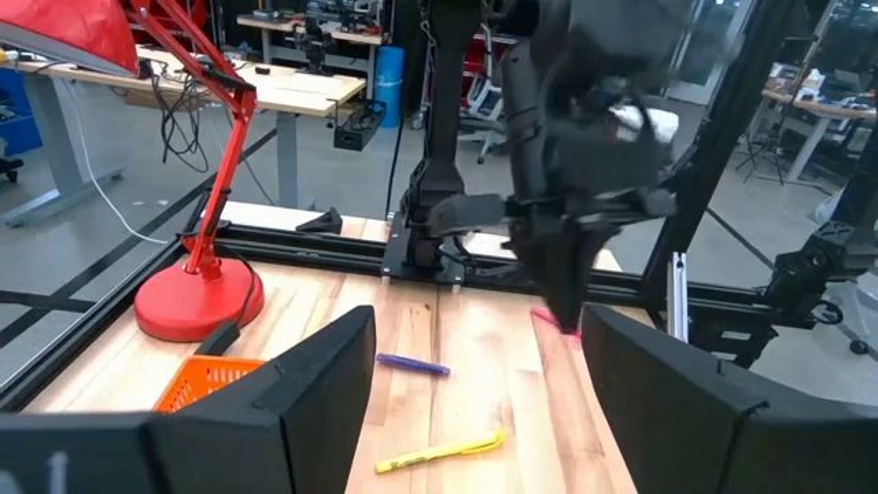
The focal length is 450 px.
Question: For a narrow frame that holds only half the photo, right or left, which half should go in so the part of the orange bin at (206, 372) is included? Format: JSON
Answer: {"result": "left"}

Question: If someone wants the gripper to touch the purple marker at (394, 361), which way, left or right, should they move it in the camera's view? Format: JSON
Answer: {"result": "left"}

